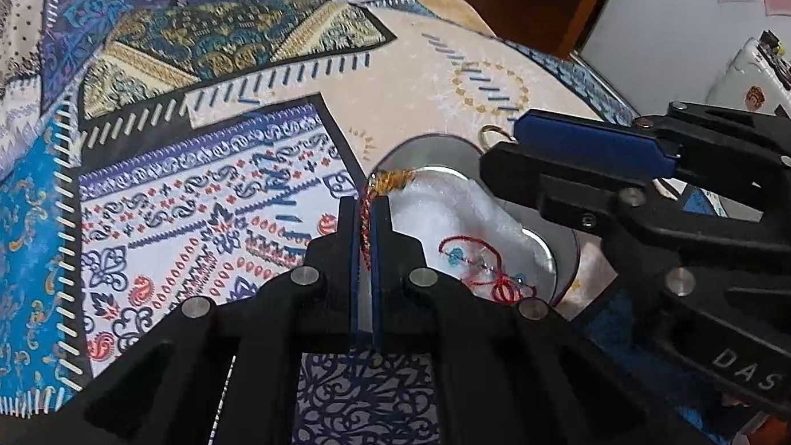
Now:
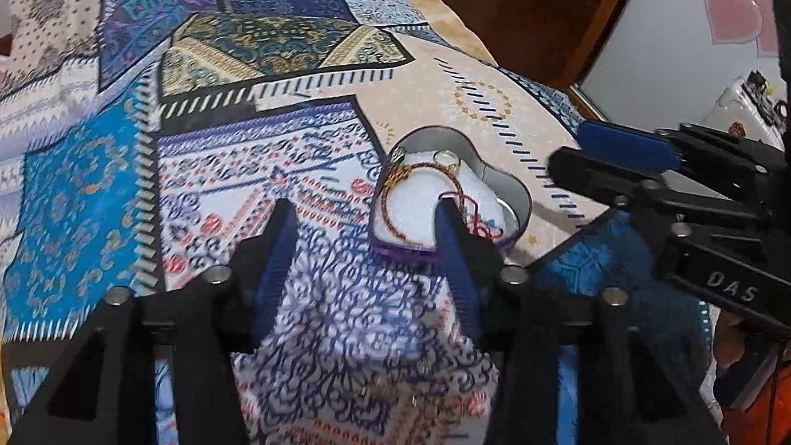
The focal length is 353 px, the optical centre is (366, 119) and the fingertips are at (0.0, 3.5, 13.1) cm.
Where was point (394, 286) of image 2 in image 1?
[385, 372]
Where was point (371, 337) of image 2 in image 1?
[357, 440]
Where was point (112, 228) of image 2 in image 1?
[36, 296]
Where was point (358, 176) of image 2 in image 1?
[327, 210]
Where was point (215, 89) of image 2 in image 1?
[142, 104]
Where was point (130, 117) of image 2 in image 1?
[50, 150]
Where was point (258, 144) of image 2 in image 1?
[194, 173]
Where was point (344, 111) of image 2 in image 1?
[305, 118]
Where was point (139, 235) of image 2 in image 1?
[61, 307]
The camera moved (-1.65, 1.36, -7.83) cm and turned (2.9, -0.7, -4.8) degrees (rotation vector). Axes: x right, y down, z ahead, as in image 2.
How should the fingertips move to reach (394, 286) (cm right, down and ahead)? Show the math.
Match in image 1: (385, 372)
Lens distortion: too large to triangulate
Estimated depth ≈ 19.5 cm
Right of the camera ≈ 1.7 cm
Down from the camera ≈ 10.1 cm
Offset = (right, down, depth) − fingertips = (1.7, 10.1, 19.5) − (0.0, 3.5, 13.1) = (1.7, 6.6, 6.4) cm
Between the fingers? no
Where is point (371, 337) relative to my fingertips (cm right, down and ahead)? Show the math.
Match in image 1: (357, 440)
Lens distortion: too large to triangulate
Estimated depth ≈ 17.1 cm
Right of the camera ≈ 0.3 cm
Down from the camera ≈ 12.3 cm
Offset = (right, down, depth) − fingertips = (0.3, 12.3, 17.1) − (0.0, 3.5, 13.1) = (0.3, 8.8, 4.0) cm
Between the fingers? no
